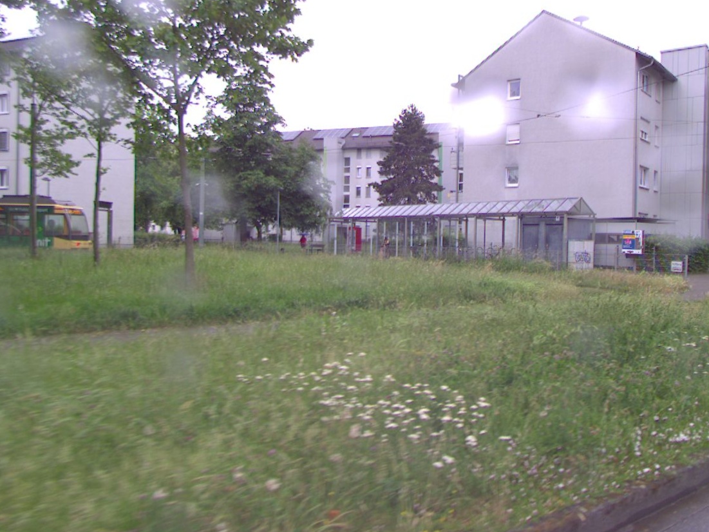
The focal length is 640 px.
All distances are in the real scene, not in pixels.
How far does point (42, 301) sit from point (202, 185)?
3275 centimetres

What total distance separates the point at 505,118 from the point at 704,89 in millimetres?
11875

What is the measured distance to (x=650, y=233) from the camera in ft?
89.9

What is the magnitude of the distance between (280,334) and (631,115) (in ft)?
108

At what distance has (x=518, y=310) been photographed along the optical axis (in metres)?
8.00

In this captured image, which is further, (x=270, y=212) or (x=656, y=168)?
(x=270, y=212)

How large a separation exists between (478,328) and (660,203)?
36020 mm

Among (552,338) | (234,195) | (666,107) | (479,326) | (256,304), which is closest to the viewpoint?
(552,338)

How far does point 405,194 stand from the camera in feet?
234

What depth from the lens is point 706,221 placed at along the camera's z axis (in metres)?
37.4

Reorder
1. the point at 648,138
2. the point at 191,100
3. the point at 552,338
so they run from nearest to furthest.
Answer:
the point at 552,338, the point at 191,100, the point at 648,138

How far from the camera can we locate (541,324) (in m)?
7.47

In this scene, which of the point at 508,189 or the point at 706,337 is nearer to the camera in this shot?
the point at 706,337

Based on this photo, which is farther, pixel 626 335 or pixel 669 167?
pixel 669 167

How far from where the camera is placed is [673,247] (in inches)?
1068

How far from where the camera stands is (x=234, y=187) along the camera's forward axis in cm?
4989

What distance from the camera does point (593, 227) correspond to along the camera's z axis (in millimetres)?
29766

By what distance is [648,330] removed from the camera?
6.30 m

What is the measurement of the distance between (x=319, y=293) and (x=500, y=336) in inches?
252

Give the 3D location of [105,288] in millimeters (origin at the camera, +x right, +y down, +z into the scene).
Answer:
(-4935, 426, 13059)

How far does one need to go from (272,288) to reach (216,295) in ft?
5.46

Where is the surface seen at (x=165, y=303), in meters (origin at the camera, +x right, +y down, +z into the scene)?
(-3.19, 0.61, 11.08)

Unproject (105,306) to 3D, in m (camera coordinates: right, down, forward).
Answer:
(-3.89, 0.61, 10.29)
